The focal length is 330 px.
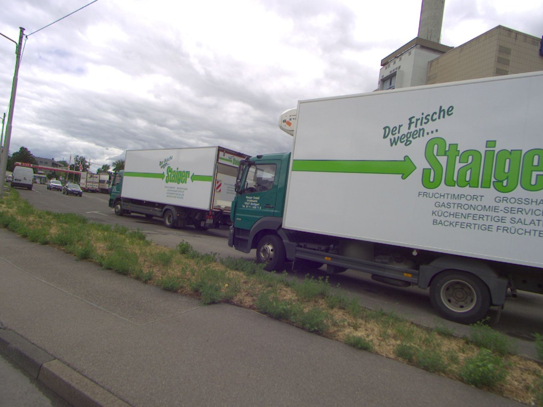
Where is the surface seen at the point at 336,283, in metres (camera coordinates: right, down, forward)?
(1.35, 1.61, 7.05)

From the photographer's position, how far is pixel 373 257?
6703 mm

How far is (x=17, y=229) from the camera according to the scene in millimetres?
7823

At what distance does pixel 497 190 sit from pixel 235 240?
5214 mm

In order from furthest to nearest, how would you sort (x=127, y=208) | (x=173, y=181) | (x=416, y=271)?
1. (x=127, y=208)
2. (x=173, y=181)
3. (x=416, y=271)

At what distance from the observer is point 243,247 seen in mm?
7972

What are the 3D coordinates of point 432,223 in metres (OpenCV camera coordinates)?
(2.54, 0.31, 5.44)

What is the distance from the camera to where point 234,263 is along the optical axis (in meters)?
7.73

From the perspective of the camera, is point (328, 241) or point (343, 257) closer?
point (343, 257)

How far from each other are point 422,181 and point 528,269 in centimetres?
203

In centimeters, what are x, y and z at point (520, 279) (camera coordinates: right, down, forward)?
(387, 115, 542)

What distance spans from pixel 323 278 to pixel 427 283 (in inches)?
91.8

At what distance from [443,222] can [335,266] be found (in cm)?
204

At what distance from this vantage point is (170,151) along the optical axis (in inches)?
628

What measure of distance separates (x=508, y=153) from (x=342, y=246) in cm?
305

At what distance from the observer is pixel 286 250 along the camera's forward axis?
7.39 m

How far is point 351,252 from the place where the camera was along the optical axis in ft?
21.9

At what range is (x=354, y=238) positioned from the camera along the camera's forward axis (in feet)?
20.0

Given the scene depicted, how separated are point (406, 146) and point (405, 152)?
0.11 metres

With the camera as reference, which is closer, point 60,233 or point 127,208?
point 60,233

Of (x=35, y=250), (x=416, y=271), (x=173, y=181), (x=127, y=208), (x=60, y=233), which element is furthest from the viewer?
(x=127, y=208)

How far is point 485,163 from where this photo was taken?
16.8 feet

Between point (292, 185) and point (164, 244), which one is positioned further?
point (164, 244)
